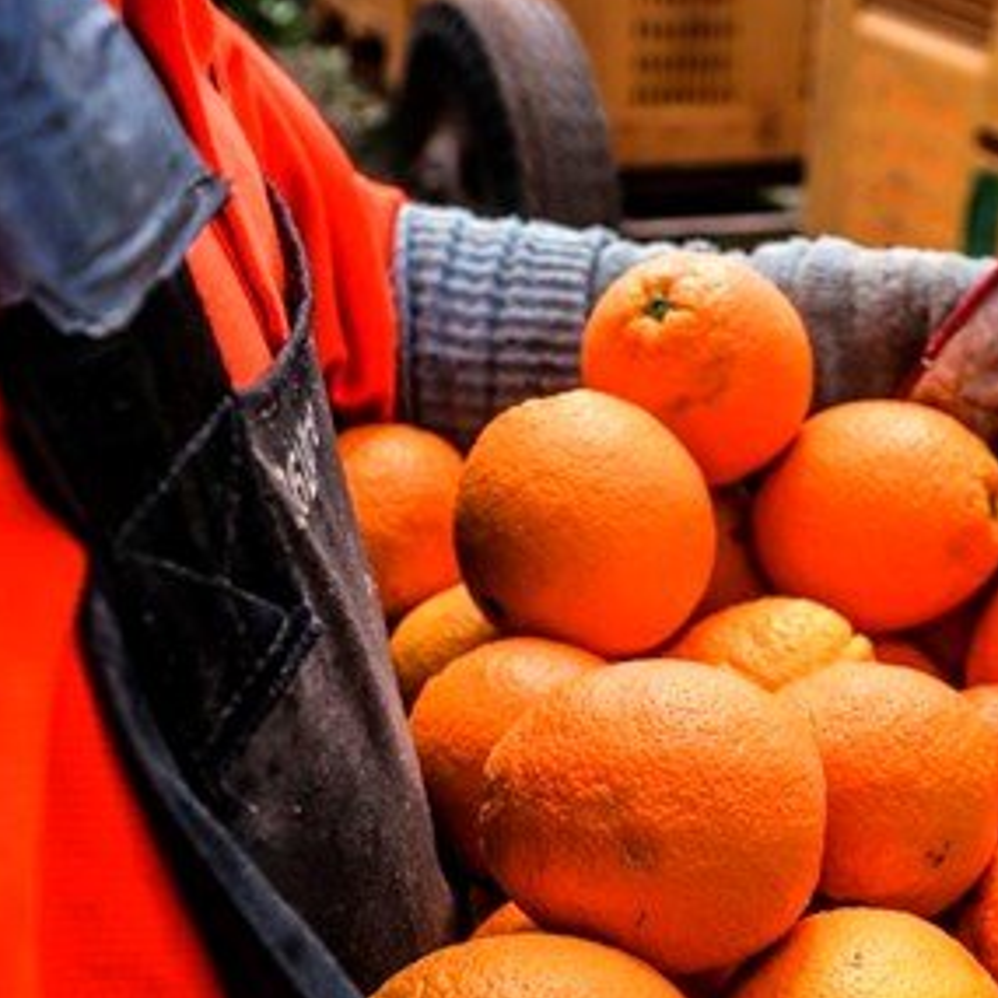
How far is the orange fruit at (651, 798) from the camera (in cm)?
49.5
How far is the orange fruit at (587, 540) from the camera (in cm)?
58.9
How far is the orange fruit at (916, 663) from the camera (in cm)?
66.4
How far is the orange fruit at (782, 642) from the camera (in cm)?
61.3
